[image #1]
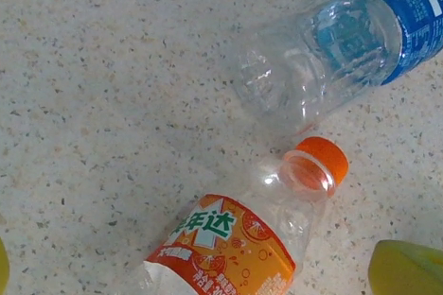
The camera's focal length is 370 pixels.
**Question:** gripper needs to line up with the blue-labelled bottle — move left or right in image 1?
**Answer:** right

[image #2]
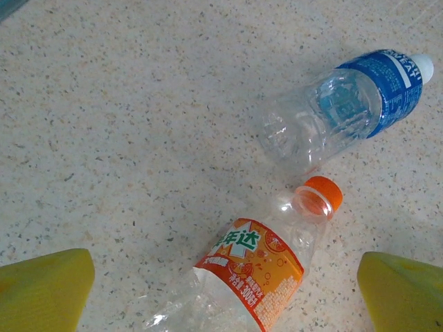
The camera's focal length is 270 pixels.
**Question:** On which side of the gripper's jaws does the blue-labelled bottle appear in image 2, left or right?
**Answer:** right

